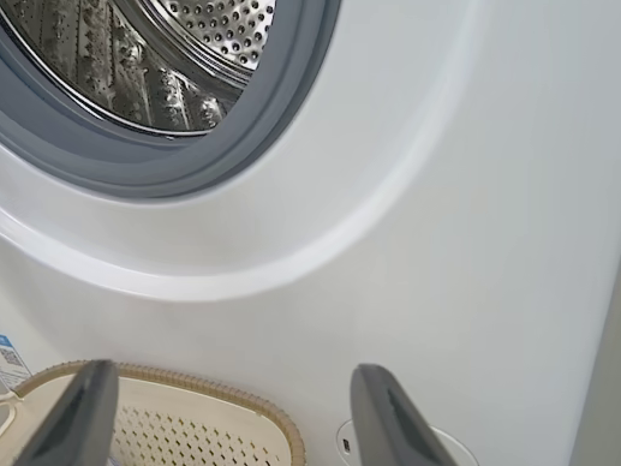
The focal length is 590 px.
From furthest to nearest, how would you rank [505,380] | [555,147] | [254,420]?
[254,420] > [505,380] > [555,147]

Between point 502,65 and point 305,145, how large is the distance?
0.112m

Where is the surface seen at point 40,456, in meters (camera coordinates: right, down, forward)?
(-0.036, 0.030, 0.073)

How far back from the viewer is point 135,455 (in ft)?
1.777

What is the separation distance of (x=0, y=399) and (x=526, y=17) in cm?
46.3

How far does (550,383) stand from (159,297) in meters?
0.267

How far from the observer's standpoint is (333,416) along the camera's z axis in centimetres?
45.1

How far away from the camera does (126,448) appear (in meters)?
0.540

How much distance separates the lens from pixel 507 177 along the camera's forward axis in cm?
29.6

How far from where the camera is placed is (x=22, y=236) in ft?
1.509

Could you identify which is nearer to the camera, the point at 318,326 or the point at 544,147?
the point at 544,147

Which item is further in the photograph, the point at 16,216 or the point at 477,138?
the point at 16,216

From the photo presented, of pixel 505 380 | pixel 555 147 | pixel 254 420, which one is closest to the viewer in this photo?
pixel 555 147

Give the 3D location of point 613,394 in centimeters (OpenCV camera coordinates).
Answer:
(26.9, 14.7, 57.3)

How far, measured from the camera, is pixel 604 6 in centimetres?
24.5

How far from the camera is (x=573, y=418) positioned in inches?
14.49

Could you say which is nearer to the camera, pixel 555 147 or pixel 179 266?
pixel 555 147

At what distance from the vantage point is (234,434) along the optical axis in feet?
1.559

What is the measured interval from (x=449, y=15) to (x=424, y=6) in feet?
0.038

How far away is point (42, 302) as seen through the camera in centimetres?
50.6

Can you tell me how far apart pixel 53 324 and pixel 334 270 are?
304 millimetres

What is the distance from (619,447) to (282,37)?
447mm

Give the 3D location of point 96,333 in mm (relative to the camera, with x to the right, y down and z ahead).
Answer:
(-189, 88, 502)
